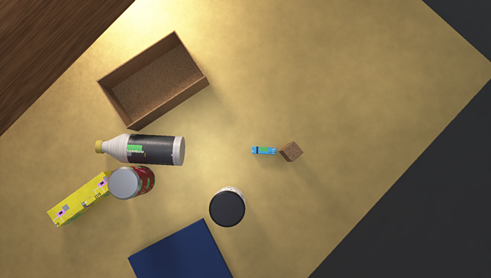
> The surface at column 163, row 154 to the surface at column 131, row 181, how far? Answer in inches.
3.7
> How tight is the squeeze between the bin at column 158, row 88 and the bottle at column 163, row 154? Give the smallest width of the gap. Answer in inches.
0.3
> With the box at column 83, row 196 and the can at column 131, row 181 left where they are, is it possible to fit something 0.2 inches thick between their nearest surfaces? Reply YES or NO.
YES
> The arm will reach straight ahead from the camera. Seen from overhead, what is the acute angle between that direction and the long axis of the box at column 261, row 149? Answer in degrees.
86
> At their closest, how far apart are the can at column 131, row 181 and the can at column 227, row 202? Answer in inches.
5.6
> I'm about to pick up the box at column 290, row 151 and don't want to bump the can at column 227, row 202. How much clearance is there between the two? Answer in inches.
5.0
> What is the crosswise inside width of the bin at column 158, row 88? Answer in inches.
4.6
